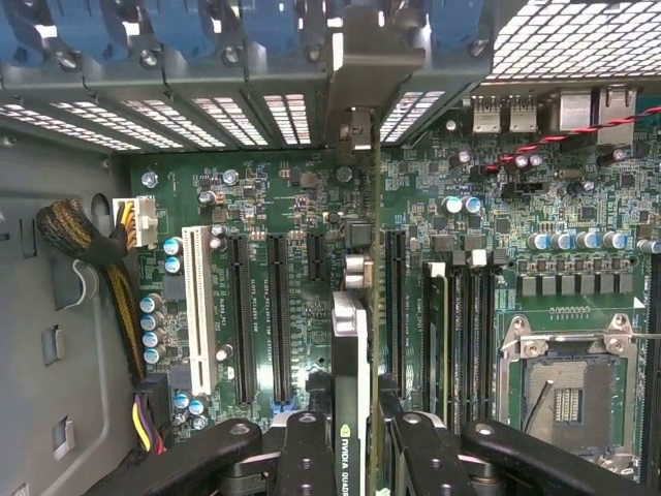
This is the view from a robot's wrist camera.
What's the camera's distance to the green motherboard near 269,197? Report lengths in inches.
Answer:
8.4 inches.
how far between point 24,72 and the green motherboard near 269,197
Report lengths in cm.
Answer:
12.2 centimetres.
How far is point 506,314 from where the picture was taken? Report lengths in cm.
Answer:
21.9 centimetres.
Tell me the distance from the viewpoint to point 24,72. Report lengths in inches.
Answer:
4.0 inches.
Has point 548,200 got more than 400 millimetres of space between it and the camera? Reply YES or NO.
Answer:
NO.
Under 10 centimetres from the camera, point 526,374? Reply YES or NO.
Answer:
NO.
